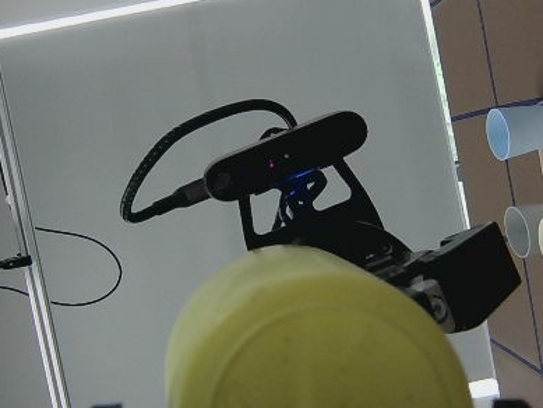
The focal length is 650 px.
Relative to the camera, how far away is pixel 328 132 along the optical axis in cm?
32.4

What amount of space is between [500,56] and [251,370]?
1.06 meters

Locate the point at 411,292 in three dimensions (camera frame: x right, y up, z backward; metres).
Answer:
(0.047, -0.030, -0.222)

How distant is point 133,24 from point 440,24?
1327 millimetres

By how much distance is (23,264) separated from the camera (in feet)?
4.18

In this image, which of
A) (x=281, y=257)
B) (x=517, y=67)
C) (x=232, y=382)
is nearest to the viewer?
(x=232, y=382)

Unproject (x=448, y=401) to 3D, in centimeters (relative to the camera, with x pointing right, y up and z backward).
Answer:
(3.5, -3.9, -12.8)

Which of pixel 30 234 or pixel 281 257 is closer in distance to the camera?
pixel 281 257

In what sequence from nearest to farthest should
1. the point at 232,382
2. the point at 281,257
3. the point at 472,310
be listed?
1. the point at 232,382
2. the point at 281,257
3. the point at 472,310

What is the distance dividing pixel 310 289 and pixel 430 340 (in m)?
0.03

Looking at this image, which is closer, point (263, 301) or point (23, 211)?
point (263, 301)

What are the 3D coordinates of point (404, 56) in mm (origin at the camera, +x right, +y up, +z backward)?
(482, 536, -2339)

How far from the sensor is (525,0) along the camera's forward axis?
951mm

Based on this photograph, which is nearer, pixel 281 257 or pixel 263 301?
pixel 263 301

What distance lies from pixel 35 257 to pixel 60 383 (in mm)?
253

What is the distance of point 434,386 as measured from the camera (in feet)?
0.42

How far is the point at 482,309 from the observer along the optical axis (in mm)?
232

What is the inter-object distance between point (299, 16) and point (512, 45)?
139.0cm

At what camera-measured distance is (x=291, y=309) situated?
0.415 feet

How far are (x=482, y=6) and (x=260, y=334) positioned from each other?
3.624ft

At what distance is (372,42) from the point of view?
7.647 ft

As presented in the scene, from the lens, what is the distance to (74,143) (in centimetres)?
232.9

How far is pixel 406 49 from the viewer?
2337mm
